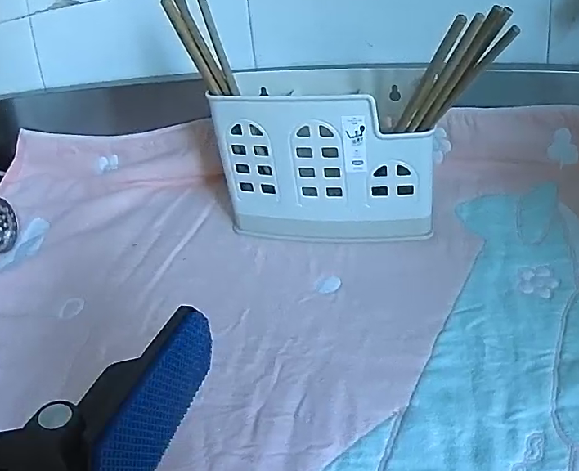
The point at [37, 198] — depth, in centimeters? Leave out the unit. 59.7
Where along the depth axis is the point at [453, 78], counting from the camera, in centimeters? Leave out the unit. 33.2
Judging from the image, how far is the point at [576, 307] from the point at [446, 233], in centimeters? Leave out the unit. 14.2
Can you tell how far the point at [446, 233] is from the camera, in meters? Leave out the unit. 0.445
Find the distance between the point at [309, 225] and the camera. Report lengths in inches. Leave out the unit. 18.1
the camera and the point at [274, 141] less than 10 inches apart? No
